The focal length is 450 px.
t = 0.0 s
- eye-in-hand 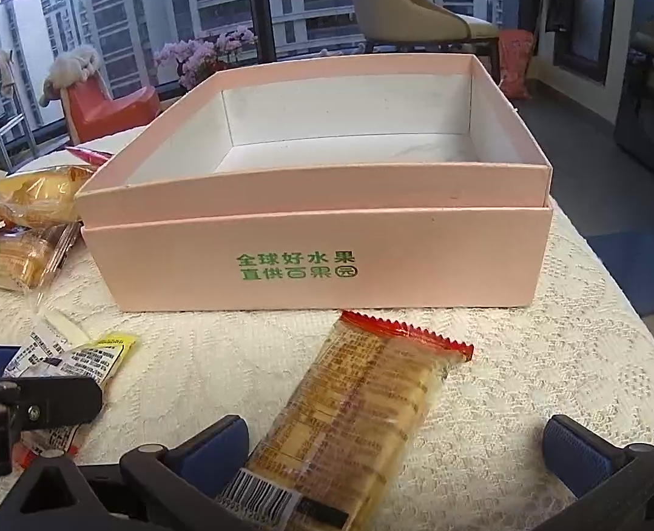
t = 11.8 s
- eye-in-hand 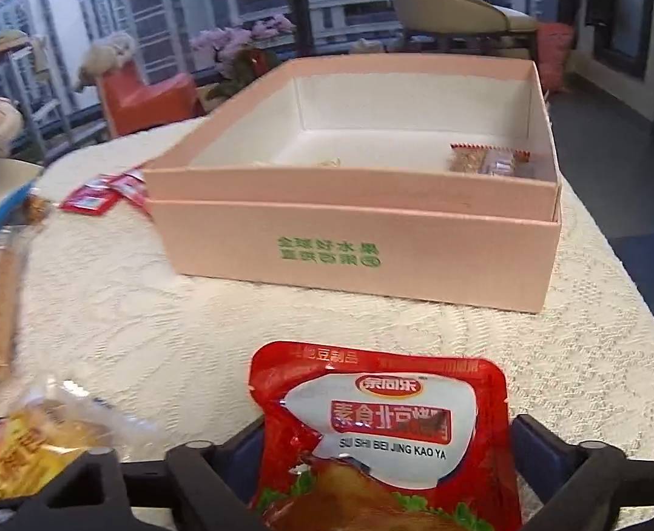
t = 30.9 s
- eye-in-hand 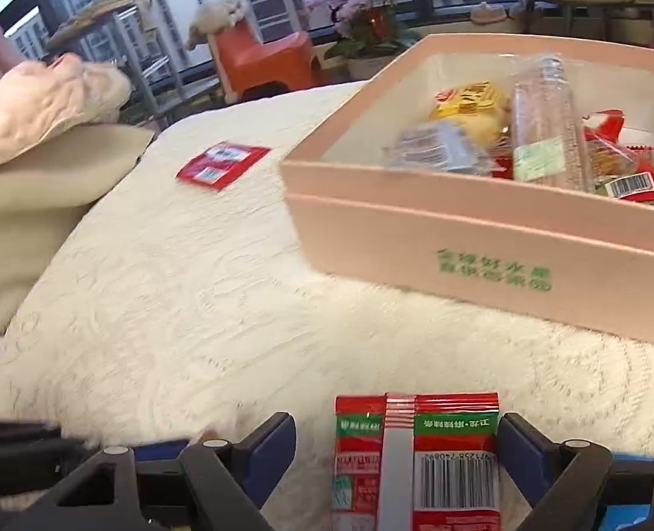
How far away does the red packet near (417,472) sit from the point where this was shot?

137 mm or so.

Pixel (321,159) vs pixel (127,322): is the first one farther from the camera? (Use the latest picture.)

Nope

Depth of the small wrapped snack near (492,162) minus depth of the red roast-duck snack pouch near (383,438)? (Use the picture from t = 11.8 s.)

Around 138 mm deeper.

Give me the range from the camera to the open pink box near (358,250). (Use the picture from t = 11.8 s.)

Somewhere near 196 mm.

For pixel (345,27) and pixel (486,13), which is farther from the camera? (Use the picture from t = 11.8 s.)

Pixel (345,27) is further away.

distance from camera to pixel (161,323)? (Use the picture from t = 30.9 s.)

Approximately 251 mm.

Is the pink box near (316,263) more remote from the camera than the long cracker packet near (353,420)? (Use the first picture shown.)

Yep

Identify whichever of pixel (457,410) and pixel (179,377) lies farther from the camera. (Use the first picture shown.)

My answer is pixel (179,377).

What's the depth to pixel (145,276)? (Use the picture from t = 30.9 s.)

Estimated at 291 mm.

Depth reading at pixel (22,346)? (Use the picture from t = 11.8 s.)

Pixel (22,346) sits about 231 mm away.

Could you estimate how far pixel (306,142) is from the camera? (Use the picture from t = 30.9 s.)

About 211 mm from the camera.

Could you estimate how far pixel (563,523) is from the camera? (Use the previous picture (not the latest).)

It's roughly 54 mm from the lens.

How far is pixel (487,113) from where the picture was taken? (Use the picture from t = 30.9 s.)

It's 248 mm away.

